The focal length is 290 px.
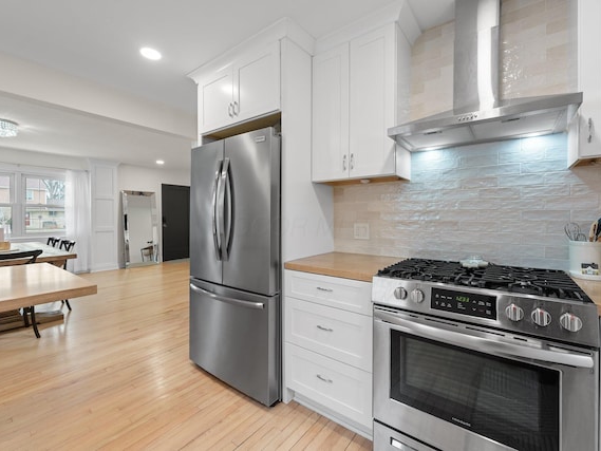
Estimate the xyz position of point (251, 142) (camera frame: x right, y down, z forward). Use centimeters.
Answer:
(-32, -55, 189)

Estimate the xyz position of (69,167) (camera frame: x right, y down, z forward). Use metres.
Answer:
(-4.93, -1.24, 6.15)

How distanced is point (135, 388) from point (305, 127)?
226 cm

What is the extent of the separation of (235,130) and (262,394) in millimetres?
2000

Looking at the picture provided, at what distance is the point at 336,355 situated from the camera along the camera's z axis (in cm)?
169

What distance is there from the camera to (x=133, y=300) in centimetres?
430

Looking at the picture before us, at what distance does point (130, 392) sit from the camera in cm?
206

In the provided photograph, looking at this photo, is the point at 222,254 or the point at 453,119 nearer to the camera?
the point at 453,119

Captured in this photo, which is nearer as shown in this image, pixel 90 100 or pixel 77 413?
pixel 77 413

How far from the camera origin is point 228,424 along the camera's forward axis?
1.75 meters

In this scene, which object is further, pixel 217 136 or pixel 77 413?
pixel 217 136

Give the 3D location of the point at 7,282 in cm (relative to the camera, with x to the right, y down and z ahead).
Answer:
(-140, 27, 138)

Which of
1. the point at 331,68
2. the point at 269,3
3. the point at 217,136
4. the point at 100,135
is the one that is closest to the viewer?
the point at 269,3

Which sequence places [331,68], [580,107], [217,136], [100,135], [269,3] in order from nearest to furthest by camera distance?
[580,107]
[269,3]
[331,68]
[217,136]
[100,135]

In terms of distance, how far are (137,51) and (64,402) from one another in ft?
8.35

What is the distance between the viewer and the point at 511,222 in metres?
1.67

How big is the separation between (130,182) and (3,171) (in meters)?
2.20

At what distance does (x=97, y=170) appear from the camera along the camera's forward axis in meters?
6.49

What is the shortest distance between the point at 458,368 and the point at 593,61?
143 centimetres

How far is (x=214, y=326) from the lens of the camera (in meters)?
2.15

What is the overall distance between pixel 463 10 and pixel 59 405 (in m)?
3.55

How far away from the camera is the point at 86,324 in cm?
334

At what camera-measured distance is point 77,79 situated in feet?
8.59
